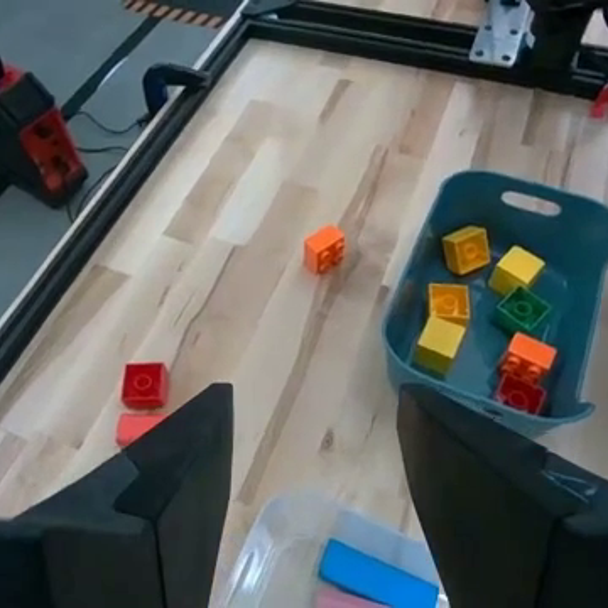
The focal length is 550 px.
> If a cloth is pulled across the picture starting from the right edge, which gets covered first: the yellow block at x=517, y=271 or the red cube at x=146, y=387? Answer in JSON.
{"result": "the yellow block"}
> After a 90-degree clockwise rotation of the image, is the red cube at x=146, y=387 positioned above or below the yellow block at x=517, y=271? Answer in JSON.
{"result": "above"}
